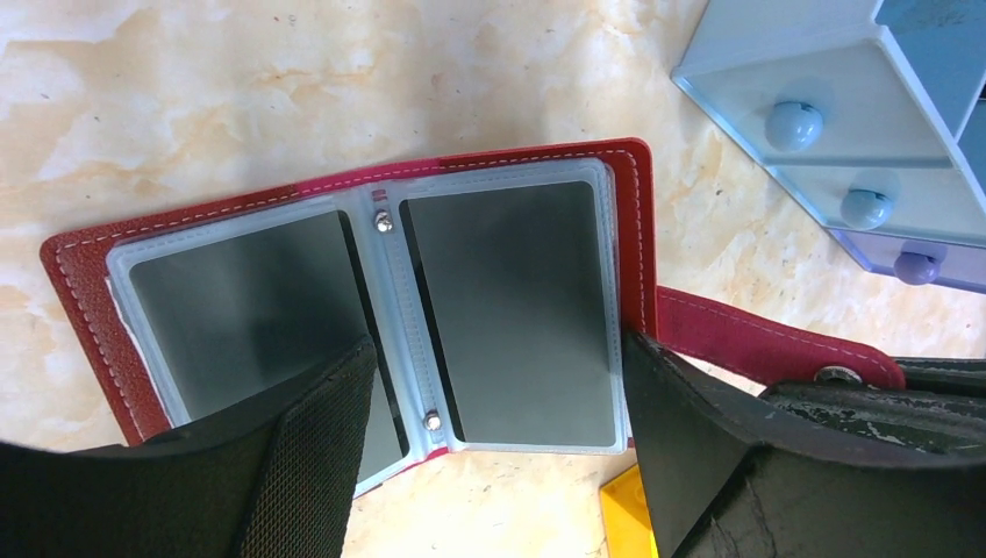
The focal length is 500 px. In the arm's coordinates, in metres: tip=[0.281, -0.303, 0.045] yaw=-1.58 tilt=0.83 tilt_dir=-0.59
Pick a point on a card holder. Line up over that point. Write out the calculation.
Card holder: at (457, 264)
Where the gripper would land: (501, 344)
Gap right in the image ≈ -0.010 m
Gap up in the image ≈ 0.024 m
Image right, in the arm's axes = (cos(yaw), sin(yaw)) = (cos(-1.58), sin(-1.58)) = (-0.009, -1.000)
Image up, in the arm's axes = (-sin(yaw), cos(yaw)) = (1.000, -0.009)
Move = gap right × image right + gap up × image up = -0.010 × (-0.009, -1.000) + 0.024 × (1.000, -0.009) = (0.024, 0.010) m
New position = tip + move = (0.281, -0.303) + (0.024, 0.010) = (0.305, -0.293) m
Length of the move = √(0.024² + 0.010²) = 0.026 m
Already lined up (within 0.02 m)? 0.026 ≥ 0.02, so no
